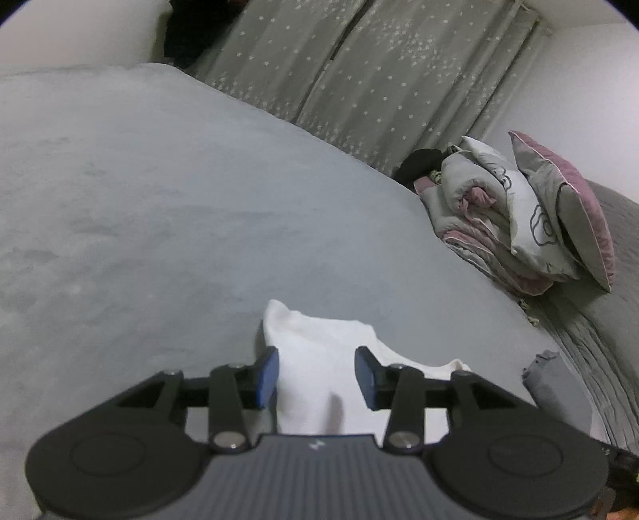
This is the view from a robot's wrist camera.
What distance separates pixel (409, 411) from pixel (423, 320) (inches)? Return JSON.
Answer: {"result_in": 12.8}
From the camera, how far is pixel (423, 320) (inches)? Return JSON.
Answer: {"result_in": 14.9}
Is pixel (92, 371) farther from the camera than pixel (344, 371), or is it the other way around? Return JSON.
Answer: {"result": "pixel (344, 371)"}
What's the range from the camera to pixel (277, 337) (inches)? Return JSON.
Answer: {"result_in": 8.4}
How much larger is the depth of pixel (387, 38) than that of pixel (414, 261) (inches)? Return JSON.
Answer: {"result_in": 40.5}
